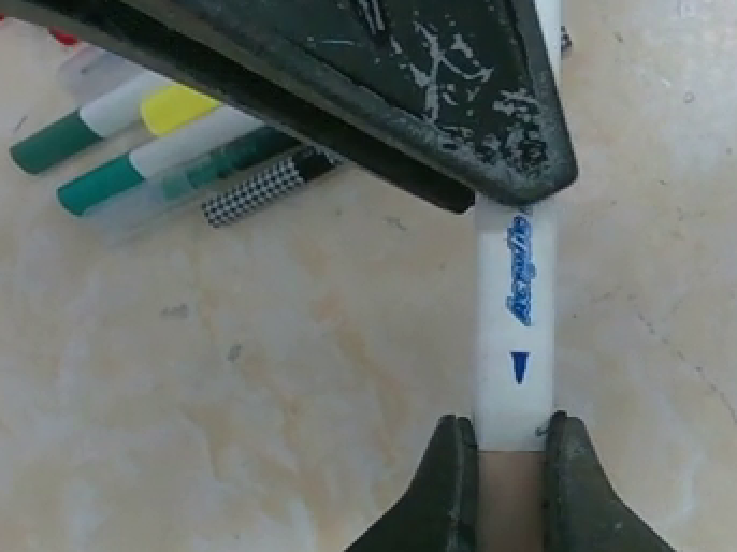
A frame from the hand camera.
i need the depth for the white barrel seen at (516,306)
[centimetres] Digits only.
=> 14.0
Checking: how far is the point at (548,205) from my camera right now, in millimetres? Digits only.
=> 142
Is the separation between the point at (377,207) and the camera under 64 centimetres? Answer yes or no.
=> Yes.
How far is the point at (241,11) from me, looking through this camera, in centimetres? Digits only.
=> 11.1
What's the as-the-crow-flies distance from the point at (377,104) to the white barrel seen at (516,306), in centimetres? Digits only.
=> 3.9
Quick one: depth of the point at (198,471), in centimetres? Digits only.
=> 31.5
